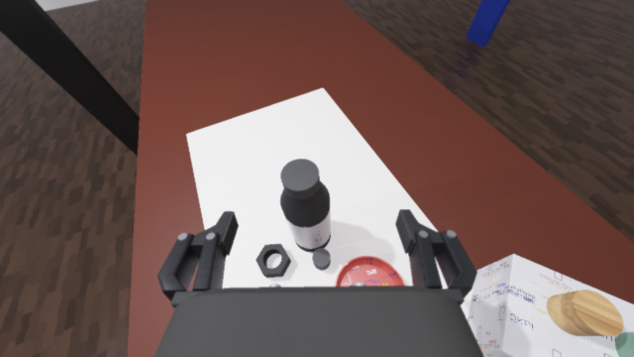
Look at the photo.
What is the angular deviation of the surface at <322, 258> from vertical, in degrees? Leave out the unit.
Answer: 89
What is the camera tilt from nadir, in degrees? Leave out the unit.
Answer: 34
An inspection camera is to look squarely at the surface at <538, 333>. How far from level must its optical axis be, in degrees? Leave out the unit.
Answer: 90
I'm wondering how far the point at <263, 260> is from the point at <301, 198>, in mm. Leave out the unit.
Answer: 113
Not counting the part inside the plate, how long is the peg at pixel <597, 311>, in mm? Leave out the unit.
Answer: 24
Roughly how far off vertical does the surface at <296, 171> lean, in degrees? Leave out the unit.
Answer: 90
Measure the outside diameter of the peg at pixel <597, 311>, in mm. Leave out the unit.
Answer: 27
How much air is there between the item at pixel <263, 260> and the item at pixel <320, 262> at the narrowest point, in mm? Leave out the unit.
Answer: 25
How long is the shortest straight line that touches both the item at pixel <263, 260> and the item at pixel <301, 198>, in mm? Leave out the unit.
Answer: 14
